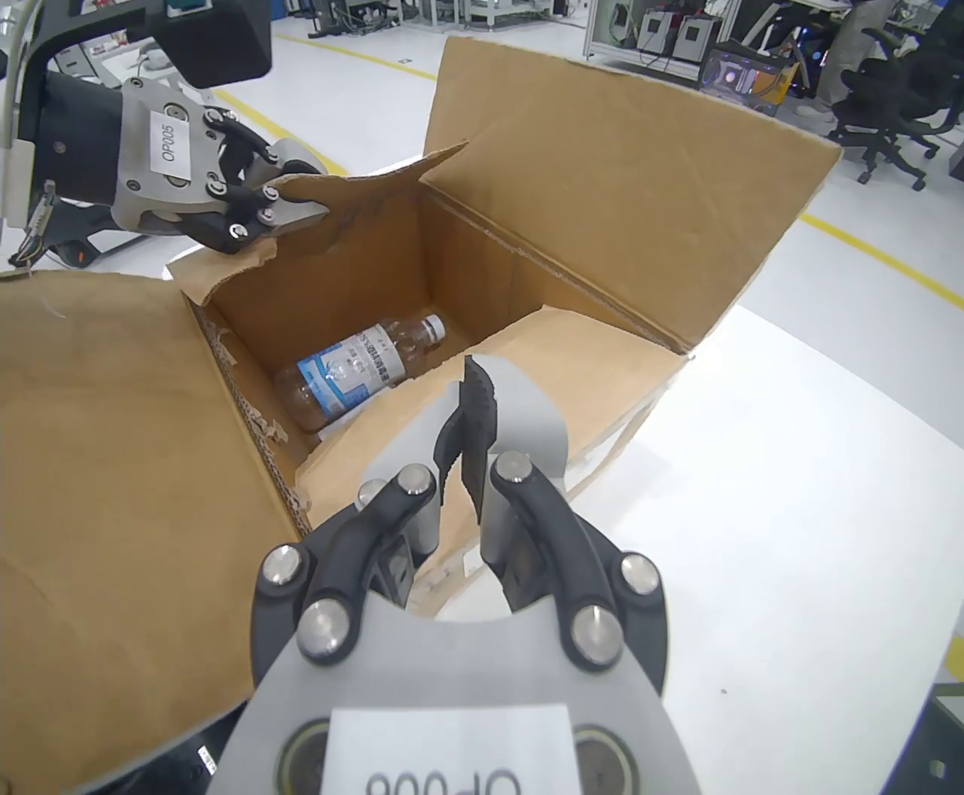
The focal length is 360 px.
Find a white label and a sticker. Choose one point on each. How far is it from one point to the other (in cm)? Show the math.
White label: pixel (500, 749), depth ≈ 4.6 cm
Sticker: pixel (349, 371), depth ≈ 33.2 cm
Gap across the image ≈ 13.0 cm
Depth gap = 33.2 - 4.6 = 28.6 cm
Straight-line distance = sqrt(gap across the image^2 + depth gap^2) = sqrt(13.0^2 + 28.6^2) = 31.4 cm
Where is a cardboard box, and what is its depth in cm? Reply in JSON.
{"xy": [620, 202], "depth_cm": 21.9}
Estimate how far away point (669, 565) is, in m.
0.29
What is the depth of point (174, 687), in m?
0.11
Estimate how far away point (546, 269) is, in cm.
26.9
